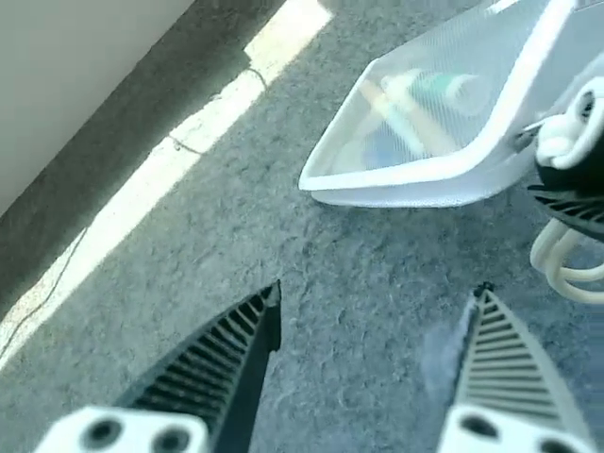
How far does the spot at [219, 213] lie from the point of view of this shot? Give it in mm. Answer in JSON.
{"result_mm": 364}
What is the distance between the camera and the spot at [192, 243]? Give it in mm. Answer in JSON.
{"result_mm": 365}
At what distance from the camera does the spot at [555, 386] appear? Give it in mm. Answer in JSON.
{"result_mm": 79}
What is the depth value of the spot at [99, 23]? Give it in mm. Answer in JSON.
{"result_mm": 418}
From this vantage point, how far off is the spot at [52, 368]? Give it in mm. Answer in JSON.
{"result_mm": 375}
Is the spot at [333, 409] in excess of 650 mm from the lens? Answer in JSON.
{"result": false}
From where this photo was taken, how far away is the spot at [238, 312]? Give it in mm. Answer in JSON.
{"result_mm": 115}
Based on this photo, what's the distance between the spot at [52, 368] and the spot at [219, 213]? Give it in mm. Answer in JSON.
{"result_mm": 201}
